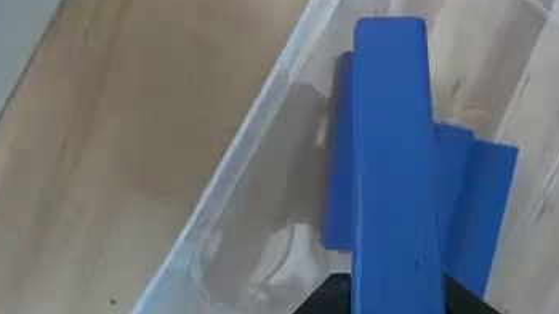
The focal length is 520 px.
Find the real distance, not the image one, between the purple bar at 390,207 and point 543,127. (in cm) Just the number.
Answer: 16.8
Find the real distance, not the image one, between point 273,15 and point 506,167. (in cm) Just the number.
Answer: 11.0
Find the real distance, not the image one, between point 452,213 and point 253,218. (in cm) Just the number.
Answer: 8.0
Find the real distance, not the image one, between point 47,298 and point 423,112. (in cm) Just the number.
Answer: 18.2
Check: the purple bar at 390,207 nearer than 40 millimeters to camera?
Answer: No
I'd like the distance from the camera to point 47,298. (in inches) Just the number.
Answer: 8.4
